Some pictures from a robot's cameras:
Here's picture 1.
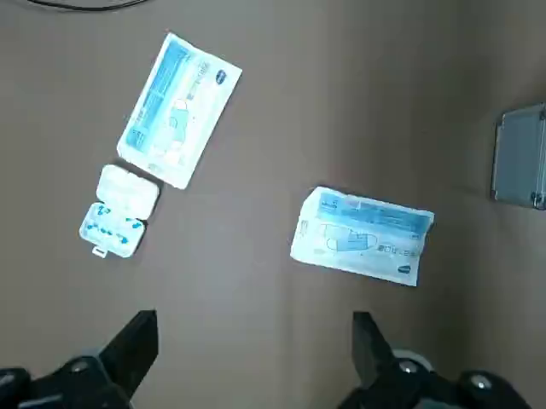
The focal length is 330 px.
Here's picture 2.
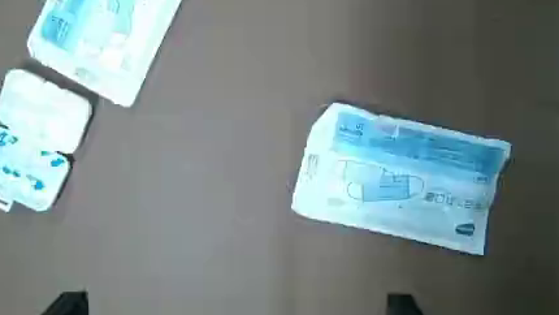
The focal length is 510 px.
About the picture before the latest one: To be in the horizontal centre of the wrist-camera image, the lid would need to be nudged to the right.
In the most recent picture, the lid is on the left.
